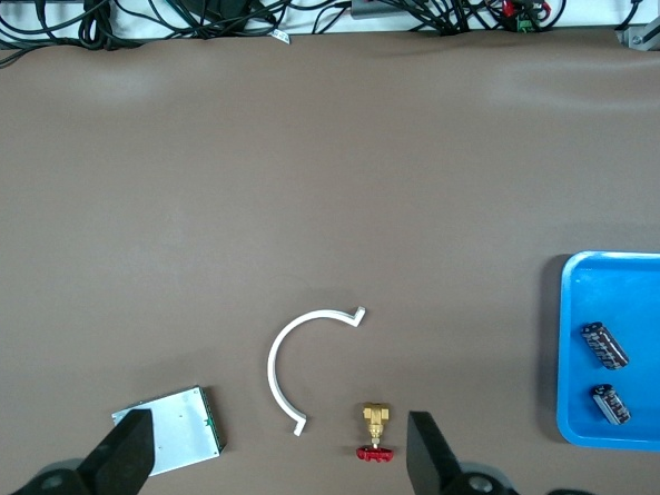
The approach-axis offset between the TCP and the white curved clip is 43.2 centimetres.
